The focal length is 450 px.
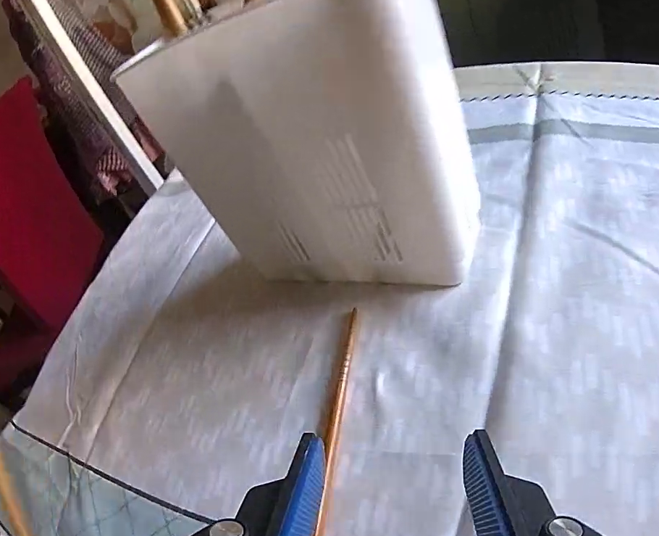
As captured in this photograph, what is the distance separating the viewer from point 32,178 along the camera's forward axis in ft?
3.13

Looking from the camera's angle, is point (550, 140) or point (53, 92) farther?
point (53, 92)

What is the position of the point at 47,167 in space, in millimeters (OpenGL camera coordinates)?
(-773, 302, -1025)

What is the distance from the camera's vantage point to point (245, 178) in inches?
8.17

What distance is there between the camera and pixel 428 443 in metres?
0.17

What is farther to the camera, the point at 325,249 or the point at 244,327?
the point at 244,327

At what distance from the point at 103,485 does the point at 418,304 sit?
214 mm

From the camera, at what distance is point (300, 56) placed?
14.4 cm

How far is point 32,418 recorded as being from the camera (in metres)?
0.30

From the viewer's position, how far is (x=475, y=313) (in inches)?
7.94

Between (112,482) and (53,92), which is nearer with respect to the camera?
(112,482)

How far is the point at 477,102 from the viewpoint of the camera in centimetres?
34.1

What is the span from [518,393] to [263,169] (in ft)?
0.48

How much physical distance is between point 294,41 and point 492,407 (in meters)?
0.16

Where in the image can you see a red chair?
[9, 188]

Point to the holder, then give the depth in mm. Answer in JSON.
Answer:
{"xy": [320, 151], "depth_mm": 179}

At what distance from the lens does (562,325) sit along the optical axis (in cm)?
17.9

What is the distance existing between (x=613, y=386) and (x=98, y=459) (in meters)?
0.29

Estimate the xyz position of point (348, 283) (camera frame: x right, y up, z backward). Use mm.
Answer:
(11, -9, -249)
